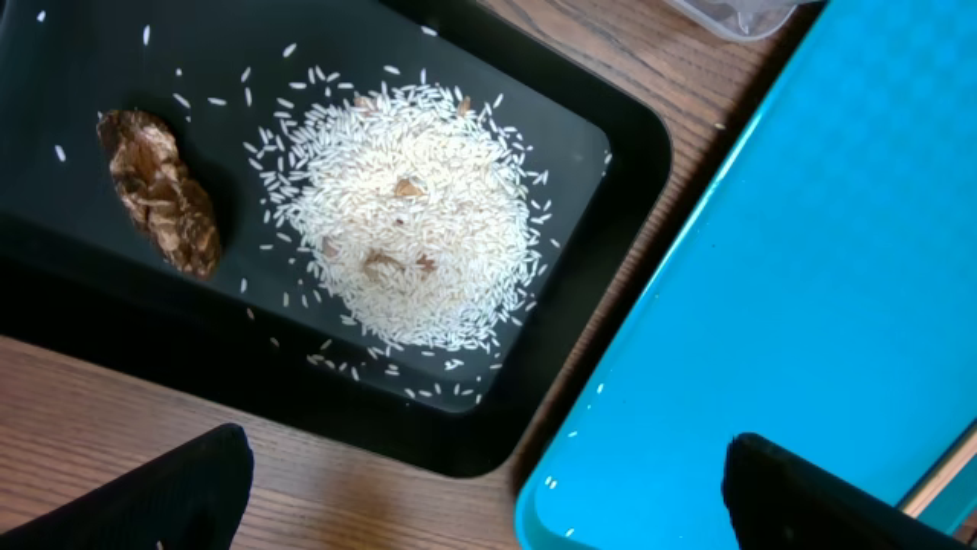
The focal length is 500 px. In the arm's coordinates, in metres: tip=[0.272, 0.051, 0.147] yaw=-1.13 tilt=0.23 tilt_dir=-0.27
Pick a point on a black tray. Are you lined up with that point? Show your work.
Black tray: pixel (92, 275)
Where the gripper would land: (440, 262)
Gap right in the image: about -0.154 m
Gap up in the image: about -0.003 m
Image right, in the arm's axes = (cos(yaw), sin(yaw)) = (cos(-1.13), sin(-1.13)) = (0.427, -0.904)
Image up, in the arm's axes = (-sin(yaw), cos(yaw)) = (0.904, 0.427)
Move = gap right * image right + gap up * image up = -0.154 * (0.427, -0.904) + (-0.003) * (0.904, 0.427) = (-0.068, 0.138) m
Goal = tip + move = (0.272, 0.051) + (-0.068, 0.138) = (0.204, 0.189) m
Distance to move = sqrt((-0.068)^2 + 0.138^2) = 0.154 m
Lined up (within 0.02 m)? 0.154 >= 0.02, so no
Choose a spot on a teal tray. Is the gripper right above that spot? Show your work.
Teal tray: pixel (794, 275)
Where the gripper would land: (440, 262)
Gap right in the image: about 0.195 m
Gap up in the image: about -0.015 m
Image right, in the arm's axes = (cos(yaw), sin(yaw)) = (cos(-1.13), sin(-1.13)) = (0.427, -0.904)
Image up, in the arm's axes = (-sin(yaw), cos(yaw)) = (0.904, 0.427)
Move = gap right * image right + gap up * image up = 0.195 * (0.427, -0.904) + (-0.015) * (0.904, 0.427) = (0.070, -0.183) m
Goal = tip + move = (0.272, 0.051) + (0.070, -0.183) = (0.342, -0.132) m
Distance to move = sqrt(0.070^2 + (-0.183)^2) = 0.196 m
Lined up (within 0.02 m)? 0.196 >= 0.02, so no
